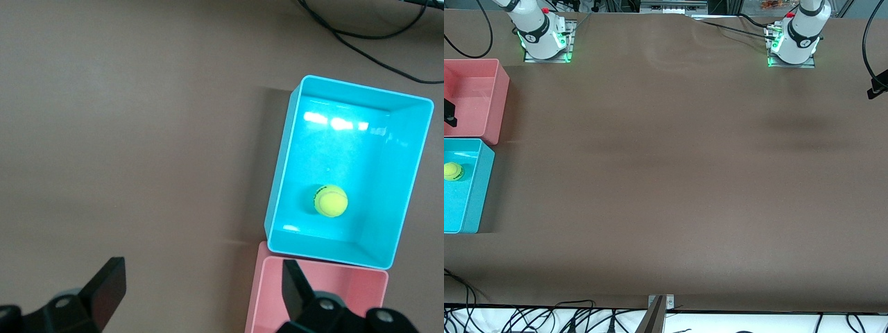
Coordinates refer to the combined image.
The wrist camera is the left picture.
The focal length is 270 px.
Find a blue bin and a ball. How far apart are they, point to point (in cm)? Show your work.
Blue bin: at (281, 174), depth: about 48.7 cm
Ball: at (332, 201), depth: about 51.7 cm
Offset across the image: about 11.8 cm
Depth offset = 51.7 - 48.7 = 3.0 cm
Total distance = sqrt(offset across the image^2 + depth offset^2) = sqrt(11.8^2 + 3.0^2) = 12.2 cm
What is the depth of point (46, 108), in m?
0.547
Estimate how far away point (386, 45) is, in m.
0.547
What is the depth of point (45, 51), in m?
0.534
